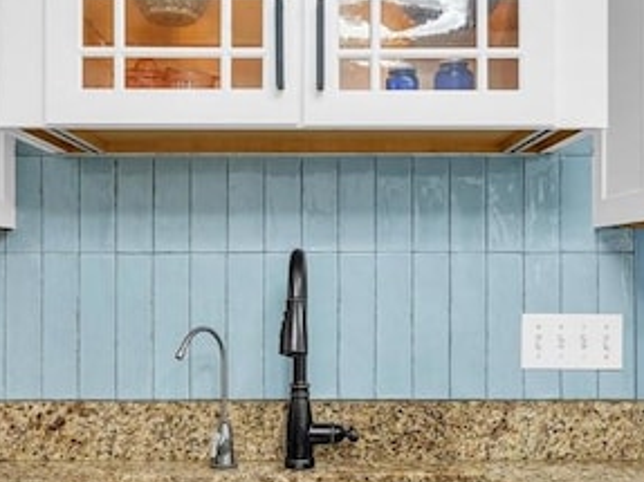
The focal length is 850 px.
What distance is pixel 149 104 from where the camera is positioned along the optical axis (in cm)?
138

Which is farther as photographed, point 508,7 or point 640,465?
point 640,465

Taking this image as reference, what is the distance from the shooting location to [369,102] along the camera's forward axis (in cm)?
140

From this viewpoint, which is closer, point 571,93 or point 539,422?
point 571,93

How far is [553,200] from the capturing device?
1.76 meters

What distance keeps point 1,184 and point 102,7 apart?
1.49 feet

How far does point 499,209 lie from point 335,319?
0.41 meters

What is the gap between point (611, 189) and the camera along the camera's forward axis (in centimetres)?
167

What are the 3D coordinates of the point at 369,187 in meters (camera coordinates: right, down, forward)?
(0.10, -0.11, 1.75)

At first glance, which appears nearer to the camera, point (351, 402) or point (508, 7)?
point (508, 7)

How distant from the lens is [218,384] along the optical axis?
1733 mm

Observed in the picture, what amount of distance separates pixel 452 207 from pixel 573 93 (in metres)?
0.41

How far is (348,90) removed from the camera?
140cm

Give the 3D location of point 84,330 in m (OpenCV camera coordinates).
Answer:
(-0.49, 0.18, 1.72)

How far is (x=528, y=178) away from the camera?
176 cm

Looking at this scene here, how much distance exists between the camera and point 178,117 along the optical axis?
54.7 inches

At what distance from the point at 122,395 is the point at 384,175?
2.31ft

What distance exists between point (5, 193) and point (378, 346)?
81cm

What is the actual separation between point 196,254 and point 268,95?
47 cm

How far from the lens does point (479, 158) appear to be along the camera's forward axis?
1.75 metres

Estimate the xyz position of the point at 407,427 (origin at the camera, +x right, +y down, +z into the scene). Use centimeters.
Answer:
(17, 38, 172)
